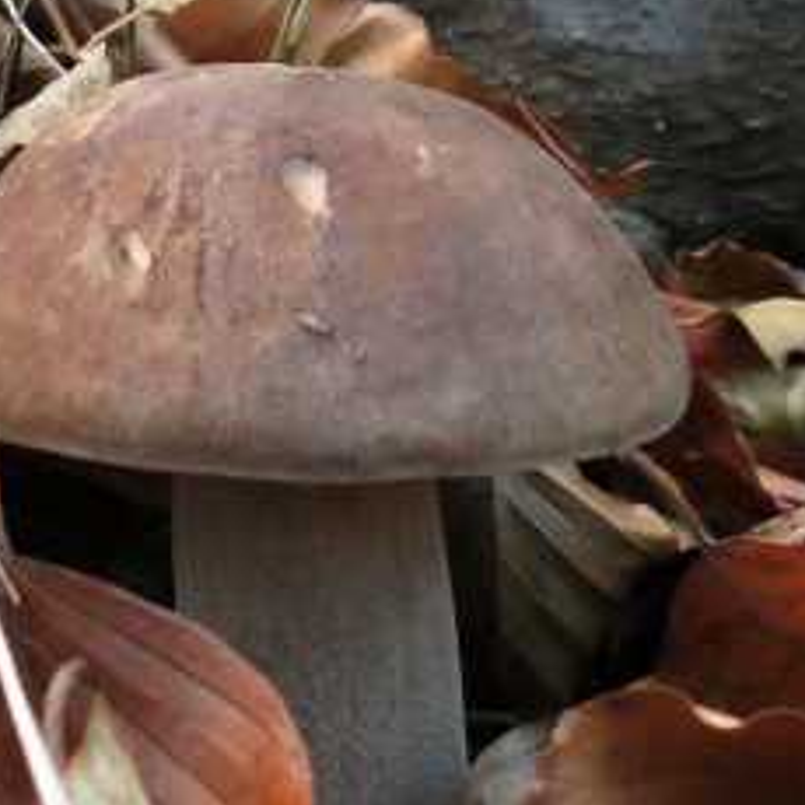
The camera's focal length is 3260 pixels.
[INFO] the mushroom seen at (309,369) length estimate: 8 cm.
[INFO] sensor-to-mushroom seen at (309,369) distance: 33 cm.
